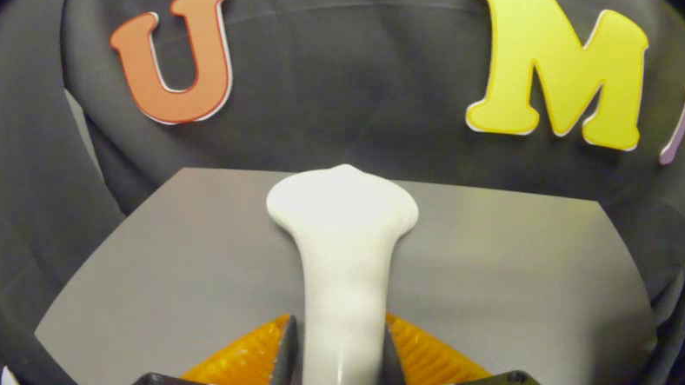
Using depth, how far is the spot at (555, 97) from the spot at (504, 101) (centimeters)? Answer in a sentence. Measured in 3D, the distance from the spot at (555, 97) to the spot at (504, 101) is 9.1 centimeters.
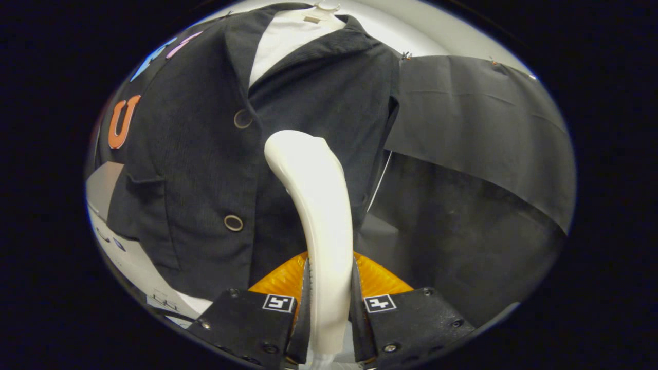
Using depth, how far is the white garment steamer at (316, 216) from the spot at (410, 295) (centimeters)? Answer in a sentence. Measured in 3D, the distance from the white garment steamer at (316, 216) to the spot at (410, 295) is 8.6 centimeters.
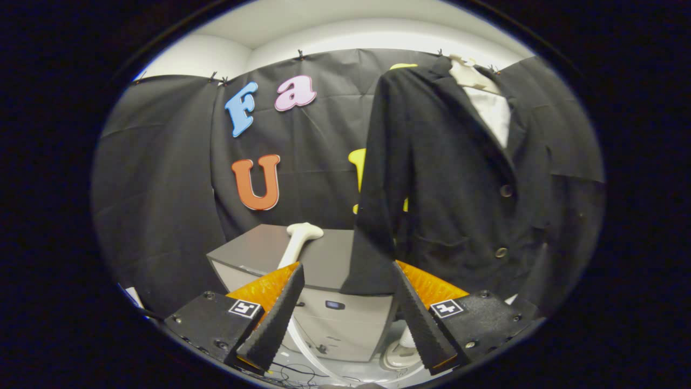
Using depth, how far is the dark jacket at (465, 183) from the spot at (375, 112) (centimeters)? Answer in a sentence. Measured in 3D, the distance from the dark jacket at (465, 183) to the spot at (375, 112) is 21.5 centimeters.
